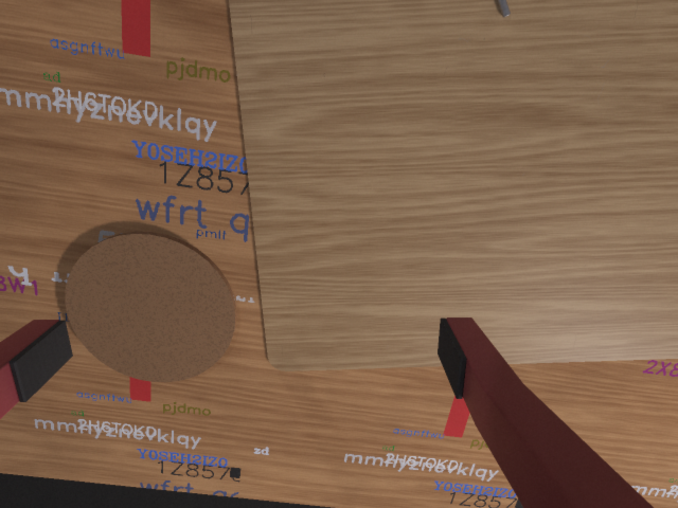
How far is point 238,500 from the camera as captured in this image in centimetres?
155.8

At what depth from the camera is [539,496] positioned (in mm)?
73

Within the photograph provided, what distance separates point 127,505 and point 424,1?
185.9 centimetres

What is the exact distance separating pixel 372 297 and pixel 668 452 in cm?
21.9

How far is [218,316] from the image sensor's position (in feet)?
0.785

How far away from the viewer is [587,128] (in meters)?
0.208

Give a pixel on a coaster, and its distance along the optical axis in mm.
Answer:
(150, 306), 237 mm

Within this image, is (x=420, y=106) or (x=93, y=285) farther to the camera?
(x=93, y=285)

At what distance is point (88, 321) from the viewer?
9.43 inches

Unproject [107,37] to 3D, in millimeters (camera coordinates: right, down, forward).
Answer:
(-100, -93, 193)

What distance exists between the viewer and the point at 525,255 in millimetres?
230

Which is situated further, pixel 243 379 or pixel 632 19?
pixel 243 379

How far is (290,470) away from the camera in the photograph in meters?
0.284

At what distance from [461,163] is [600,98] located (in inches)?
2.62

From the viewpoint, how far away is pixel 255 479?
287 millimetres

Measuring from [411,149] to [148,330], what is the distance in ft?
0.548

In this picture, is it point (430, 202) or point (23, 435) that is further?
point (23, 435)

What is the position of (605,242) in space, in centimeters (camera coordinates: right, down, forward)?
(13.6, -0.6, 22.8)
